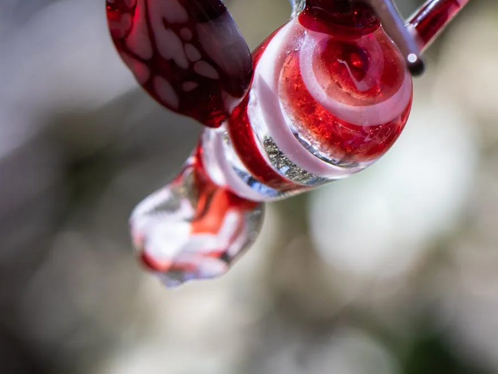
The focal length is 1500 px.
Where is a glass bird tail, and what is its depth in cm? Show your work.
Location: (193, 226)
Endpoints: (136, 253), (261, 203)
Size in the image = √((261 - 136)² + (253 - 203)²) = 135 px
Actual size ≈ 2.1 cm
Depth = focal length · actual size / size in the image = 1500 · 2.1 / 135 = 23.3 cm
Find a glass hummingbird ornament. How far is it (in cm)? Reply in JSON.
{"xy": [289, 75], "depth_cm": 20.7}
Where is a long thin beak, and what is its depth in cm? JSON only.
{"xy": [386, 14], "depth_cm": 18.7}
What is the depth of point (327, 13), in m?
0.20
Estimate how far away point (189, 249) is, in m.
0.23
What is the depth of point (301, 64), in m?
0.21
